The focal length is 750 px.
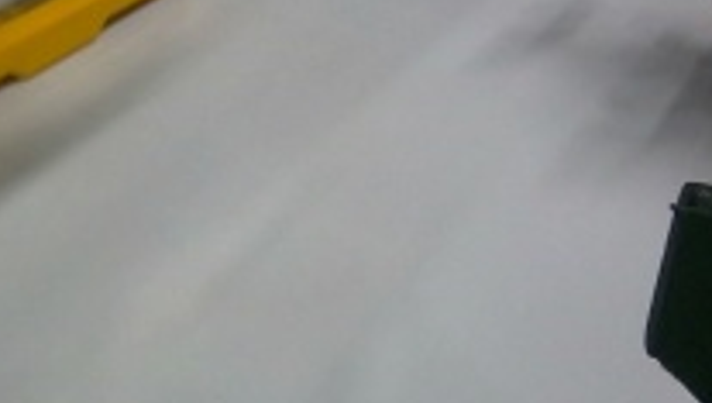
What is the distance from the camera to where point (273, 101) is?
34.9 cm

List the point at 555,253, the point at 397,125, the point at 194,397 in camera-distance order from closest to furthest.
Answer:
1. the point at 194,397
2. the point at 555,253
3. the point at 397,125

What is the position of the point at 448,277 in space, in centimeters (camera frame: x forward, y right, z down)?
(29.4, 3.3, 2.8)

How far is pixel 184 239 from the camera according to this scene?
27.5 cm

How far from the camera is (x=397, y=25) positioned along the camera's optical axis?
41.9 cm

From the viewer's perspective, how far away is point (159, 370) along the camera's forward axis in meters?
0.233

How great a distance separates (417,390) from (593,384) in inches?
2.48

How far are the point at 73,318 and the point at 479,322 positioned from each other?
0.471 feet

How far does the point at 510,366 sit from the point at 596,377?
0.030 m

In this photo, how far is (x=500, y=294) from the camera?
0.293 m

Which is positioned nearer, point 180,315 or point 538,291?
point 180,315

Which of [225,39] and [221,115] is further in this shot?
[225,39]

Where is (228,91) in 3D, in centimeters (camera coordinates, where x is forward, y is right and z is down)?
(34.6, -6.0, -5.2)

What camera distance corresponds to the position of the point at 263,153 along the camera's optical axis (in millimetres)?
320

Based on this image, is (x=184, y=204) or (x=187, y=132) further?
(x=187, y=132)

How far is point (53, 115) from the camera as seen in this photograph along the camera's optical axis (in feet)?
1.005

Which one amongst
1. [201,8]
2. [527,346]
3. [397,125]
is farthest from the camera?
[201,8]

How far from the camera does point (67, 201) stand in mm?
274

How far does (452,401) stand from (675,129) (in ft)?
0.703

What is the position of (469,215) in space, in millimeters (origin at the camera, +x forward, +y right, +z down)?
(321, 45, 5)

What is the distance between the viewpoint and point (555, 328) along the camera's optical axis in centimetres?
28.8

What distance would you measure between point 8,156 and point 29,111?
0.030m

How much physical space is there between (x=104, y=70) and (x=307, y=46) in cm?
10.7
